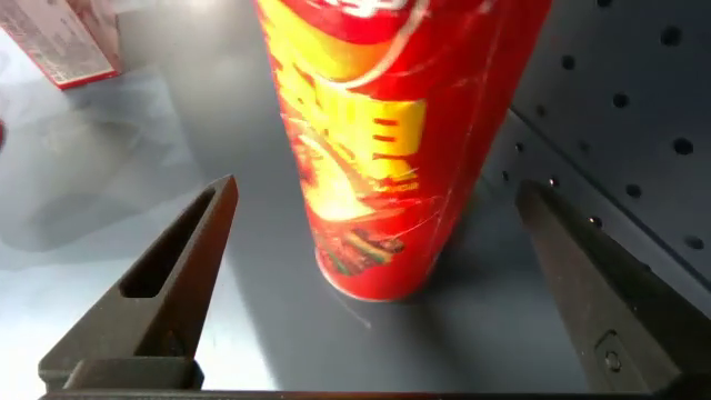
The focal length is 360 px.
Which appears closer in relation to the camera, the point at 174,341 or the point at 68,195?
the point at 174,341

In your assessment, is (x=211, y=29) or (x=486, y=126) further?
(x=211, y=29)

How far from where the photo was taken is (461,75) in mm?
77

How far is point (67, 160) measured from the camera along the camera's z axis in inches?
10.58

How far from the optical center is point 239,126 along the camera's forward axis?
28.2cm

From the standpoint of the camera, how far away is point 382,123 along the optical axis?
0.290 ft

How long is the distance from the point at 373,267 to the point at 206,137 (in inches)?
7.35

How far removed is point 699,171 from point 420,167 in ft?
0.348

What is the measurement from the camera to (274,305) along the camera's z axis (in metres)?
0.203

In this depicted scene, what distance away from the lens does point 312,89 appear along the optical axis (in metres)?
0.090

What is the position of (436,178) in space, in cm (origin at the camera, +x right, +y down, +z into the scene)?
(2.4, -0.6, 10.7)

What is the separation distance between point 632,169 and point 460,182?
86 millimetres

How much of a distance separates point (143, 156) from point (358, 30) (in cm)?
25.3

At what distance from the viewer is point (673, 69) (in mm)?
120

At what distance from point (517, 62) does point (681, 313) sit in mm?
61

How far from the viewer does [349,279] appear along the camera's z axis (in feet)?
0.582

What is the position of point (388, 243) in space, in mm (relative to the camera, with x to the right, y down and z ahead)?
(13, 17, 137)

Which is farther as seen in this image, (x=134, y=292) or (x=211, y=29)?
(x=211, y=29)

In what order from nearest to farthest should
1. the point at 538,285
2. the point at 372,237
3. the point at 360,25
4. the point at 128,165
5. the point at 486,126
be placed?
the point at 360,25, the point at 486,126, the point at 372,237, the point at 538,285, the point at 128,165

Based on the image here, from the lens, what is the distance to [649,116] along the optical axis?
0.436 ft

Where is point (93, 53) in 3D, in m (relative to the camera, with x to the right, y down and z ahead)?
(-0.197, -0.110, 0.276)

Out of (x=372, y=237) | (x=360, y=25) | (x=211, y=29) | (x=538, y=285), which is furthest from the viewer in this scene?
(x=211, y=29)

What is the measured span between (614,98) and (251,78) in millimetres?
264
